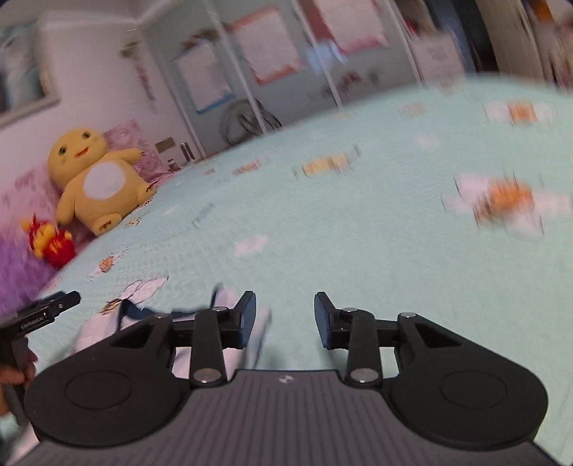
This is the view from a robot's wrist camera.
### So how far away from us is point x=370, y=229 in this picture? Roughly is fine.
27 centimeters.

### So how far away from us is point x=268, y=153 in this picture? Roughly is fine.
84 centimeters.

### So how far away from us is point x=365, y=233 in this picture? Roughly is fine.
27 centimeters.

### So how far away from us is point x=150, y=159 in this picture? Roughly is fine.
156 centimeters.

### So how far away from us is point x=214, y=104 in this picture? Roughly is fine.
212 centimeters.

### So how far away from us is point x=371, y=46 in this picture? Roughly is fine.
157 centimeters.

